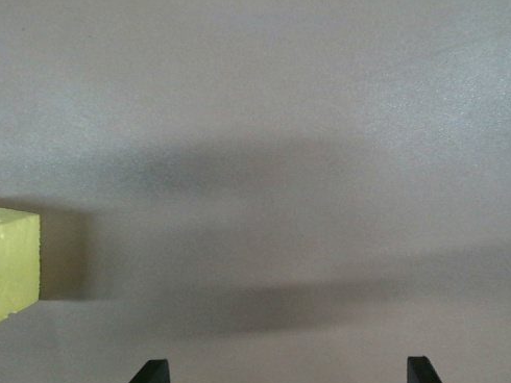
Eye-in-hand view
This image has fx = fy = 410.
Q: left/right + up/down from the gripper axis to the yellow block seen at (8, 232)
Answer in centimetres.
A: left 16.4 cm / up 4.3 cm
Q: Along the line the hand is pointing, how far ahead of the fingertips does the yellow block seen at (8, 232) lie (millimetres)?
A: 71 mm
